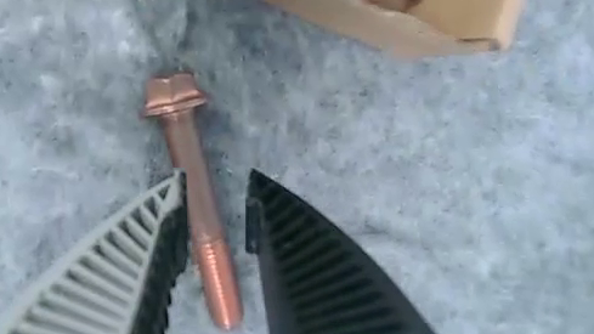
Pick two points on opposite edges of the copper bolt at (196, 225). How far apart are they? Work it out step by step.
Real size ≈ 6.6 cm
Opposite edges: (170, 76), (214, 322)
Size in pixels = √((214 − 170)² + (322 − 76)²) = 250 px
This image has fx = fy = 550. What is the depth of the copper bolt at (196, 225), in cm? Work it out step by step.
Distance from the camera = focal length × real size / size in pixels = 550 × 6.6 / 250 = 14.5 cm
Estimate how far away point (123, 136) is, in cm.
13.7
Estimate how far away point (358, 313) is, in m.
0.085
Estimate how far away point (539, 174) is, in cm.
17.4
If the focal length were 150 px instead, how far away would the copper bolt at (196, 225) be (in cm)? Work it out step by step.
Distance from the camera = focal length × real size / size in pixels = 150 × 6.6 / 250 = 4.0 cm
